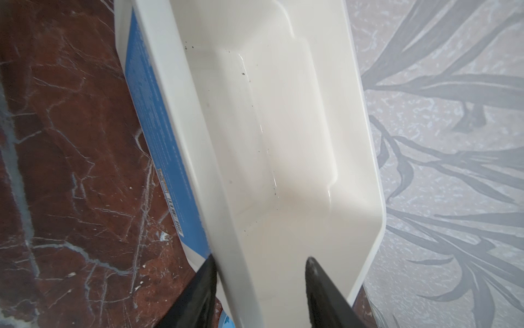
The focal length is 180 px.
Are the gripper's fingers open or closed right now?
The gripper is open, with a gap between its two dark fingers.
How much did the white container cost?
The photo doesn't show its price, so I can't tell.
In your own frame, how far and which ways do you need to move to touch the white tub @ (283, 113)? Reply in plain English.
41 millimeters to the right, 21 millimeters up and 239 millimeters forward, relative to the hand.
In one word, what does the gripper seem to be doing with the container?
Grasping
